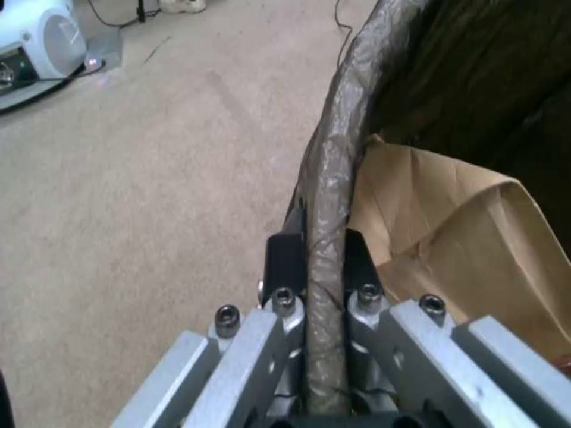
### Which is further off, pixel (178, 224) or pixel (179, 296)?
Pixel (178, 224).

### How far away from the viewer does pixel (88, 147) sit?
93.8 centimeters.

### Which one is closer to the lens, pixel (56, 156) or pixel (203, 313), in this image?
Pixel (203, 313).

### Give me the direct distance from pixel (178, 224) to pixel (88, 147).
46.3 centimeters.

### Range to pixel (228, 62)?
117.8 centimeters.

